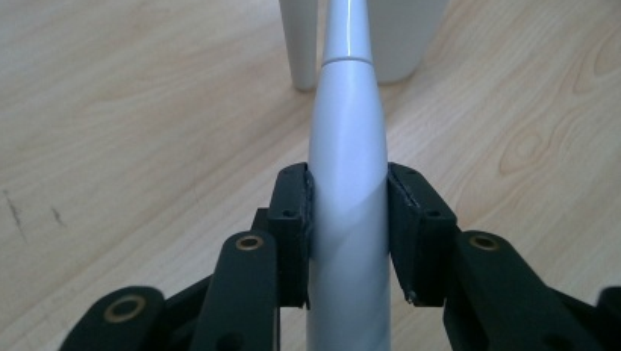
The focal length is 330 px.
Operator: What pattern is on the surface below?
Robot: light wood grain
Operator: Tell me the distance between the camera and the point at <524, 65>.
Robot: That's 25.3 cm.
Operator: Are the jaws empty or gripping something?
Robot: The jaws are gripping a smooth, tapered object.
Operator: Of the point at <246, 330> and the white toothbrush at pixel <347, 188>, which lies nearer to the camera?
Robot: That's the point at <246, 330>.
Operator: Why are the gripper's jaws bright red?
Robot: They aren't; they're black.
